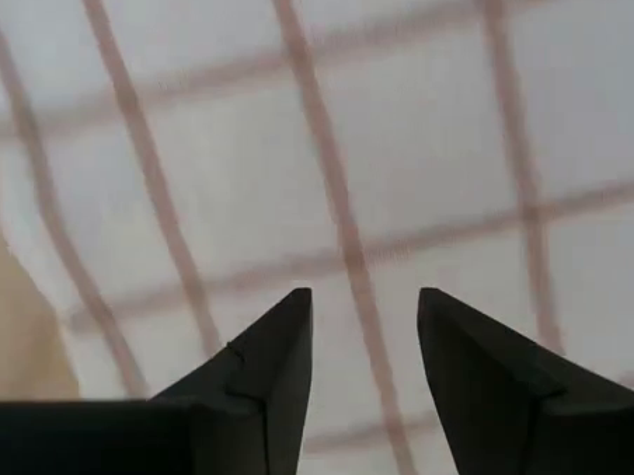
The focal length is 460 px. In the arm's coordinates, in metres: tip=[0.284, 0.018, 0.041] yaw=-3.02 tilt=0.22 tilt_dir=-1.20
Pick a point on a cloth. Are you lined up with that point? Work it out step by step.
Cloth: pixel (361, 138)
Going straight down, the gripper lands at: (366, 269)
Error right in the image ≈ -0.001 m
Error up in the image ≈ 0.046 m
Image right, in the arm's axes = (cos(yaw), sin(yaw)) = (cos(-3.02), sin(-3.02)) = (-0.993, -0.121)
Image up, in the arm's axes = (-sin(yaw), cos(yaw)) = (0.121, -0.993)
Move = error right × image right + error up × image up = -0.001 × (-0.993, -0.121) + 0.046 × (0.121, -0.993) = (0.007, -0.046) m
Target = tip + move = (0.284, 0.018) + (0.007, -0.046) = (0.291, -0.028) m
Distance to move = √(0.007² + (-0.046)²) = 0.047 m
Lined up (within 0.02 m)? 0.047 ≥ 0.02, so no
